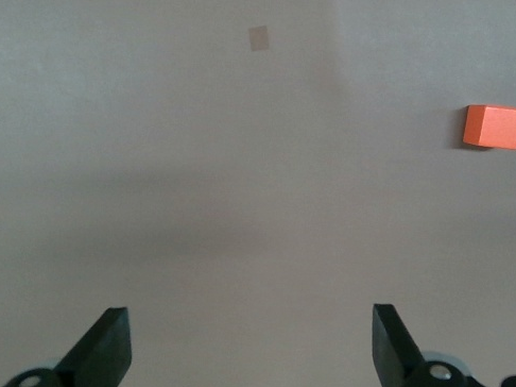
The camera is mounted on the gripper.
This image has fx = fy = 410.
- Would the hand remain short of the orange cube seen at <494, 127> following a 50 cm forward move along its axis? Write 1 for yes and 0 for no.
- 0
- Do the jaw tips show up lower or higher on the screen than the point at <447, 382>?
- Higher.
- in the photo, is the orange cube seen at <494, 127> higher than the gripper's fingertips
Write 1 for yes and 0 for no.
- 1.
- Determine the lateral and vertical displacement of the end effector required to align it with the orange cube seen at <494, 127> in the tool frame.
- Right: 26.5 cm and up: 7.0 cm.
